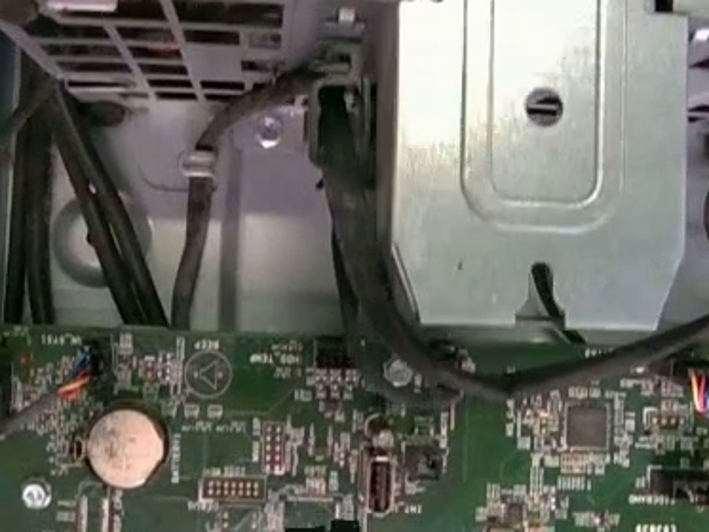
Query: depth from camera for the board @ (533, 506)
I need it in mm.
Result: 208 mm
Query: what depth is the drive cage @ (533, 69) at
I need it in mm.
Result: 124 mm
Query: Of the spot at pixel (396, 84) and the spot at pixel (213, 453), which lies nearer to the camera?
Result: the spot at pixel (396, 84)
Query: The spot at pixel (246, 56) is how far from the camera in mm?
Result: 160 mm
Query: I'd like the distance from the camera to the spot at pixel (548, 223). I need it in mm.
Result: 124 mm
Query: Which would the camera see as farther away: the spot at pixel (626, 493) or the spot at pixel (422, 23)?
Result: the spot at pixel (626, 493)
